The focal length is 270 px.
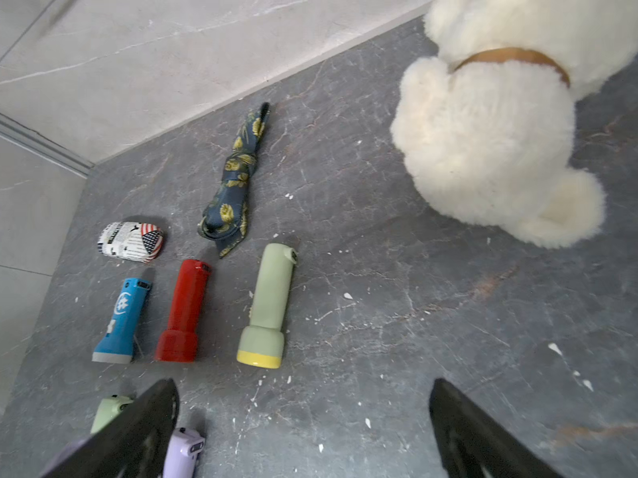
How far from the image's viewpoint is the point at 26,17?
39.6 cm

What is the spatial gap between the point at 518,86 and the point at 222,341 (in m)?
0.353

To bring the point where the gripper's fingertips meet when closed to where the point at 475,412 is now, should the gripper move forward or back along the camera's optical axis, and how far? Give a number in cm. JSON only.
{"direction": "back", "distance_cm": 1.8}

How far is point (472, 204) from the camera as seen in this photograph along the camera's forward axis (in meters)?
0.193

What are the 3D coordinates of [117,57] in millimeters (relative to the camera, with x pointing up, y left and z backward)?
(292, 347, -444)

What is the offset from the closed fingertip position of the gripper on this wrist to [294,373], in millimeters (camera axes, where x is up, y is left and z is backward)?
(-78, 22, -179)

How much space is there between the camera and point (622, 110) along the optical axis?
22.9 centimetres

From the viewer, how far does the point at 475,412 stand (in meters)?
0.077

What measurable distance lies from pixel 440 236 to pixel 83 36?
0.604 metres

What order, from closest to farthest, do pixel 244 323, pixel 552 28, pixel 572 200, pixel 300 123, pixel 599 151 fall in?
1. pixel 552 28
2. pixel 572 200
3. pixel 599 151
4. pixel 244 323
5. pixel 300 123

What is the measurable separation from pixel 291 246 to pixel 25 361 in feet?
2.097

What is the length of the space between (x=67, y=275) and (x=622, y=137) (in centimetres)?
85.7

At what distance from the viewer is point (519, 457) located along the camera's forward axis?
0.063 metres

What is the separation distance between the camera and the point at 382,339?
250mm

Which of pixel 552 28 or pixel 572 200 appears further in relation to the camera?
pixel 572 200

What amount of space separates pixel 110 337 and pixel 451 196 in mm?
447

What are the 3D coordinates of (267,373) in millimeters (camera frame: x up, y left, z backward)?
(-135, 56, -287)

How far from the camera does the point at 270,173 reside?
37.8cm

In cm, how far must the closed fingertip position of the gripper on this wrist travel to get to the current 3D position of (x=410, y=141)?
17.5

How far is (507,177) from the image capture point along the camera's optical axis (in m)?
0.179

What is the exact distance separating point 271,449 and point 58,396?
437 mm

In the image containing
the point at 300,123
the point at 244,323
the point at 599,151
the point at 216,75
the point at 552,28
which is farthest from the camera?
the point at 216,75

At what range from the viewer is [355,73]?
37.0cm

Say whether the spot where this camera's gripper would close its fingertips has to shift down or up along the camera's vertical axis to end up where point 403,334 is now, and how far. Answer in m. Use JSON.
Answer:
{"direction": "down", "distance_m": 0.029}

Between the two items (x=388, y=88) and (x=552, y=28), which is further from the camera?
(x=388, y=88)

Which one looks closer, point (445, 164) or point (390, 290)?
point (445, 164)

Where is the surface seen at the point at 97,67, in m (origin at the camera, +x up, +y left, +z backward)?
(0.288, 0.397, -0.461)
